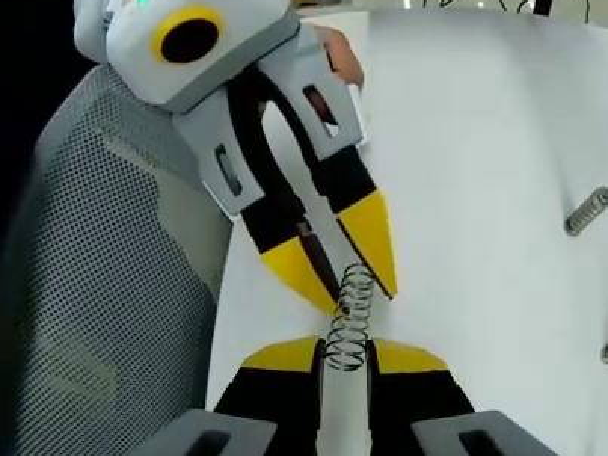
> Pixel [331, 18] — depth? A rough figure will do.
0.38 m
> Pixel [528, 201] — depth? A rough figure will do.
0.21 m
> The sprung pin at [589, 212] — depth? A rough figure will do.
0.16 m
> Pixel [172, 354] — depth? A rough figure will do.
0.24 m
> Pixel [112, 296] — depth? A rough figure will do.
0.20 m
